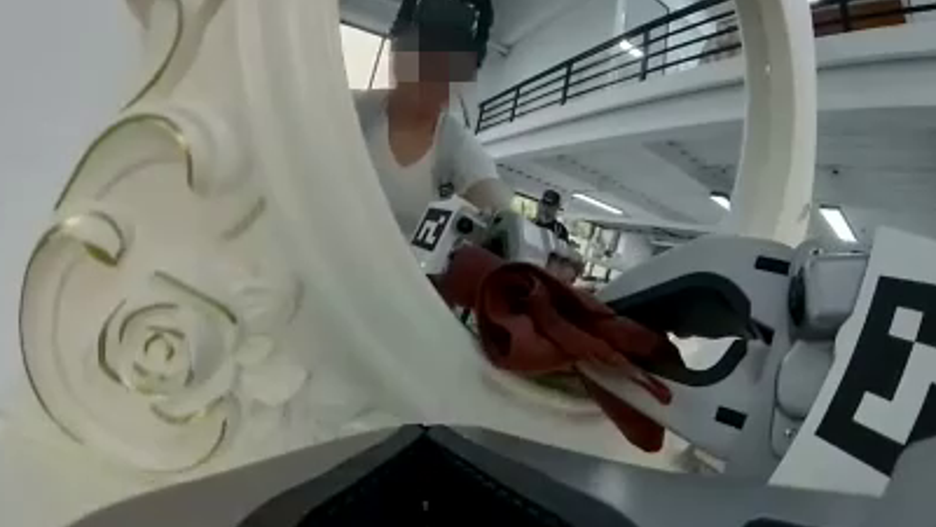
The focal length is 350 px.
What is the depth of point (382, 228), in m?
0.173
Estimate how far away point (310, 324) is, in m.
0.164
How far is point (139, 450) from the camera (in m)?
0.146
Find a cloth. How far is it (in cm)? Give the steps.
Pixel: (539, 326)
Edges: (541, 373), (587, 293)
Size in pixels = √((587 − 541)² + (373 − 293)²) = 92 px
Actual size ≈ 4.2 cm
Depth = focal length × actual size / size in pixels = 350 × 4.2 / 92 = 16.0 cm
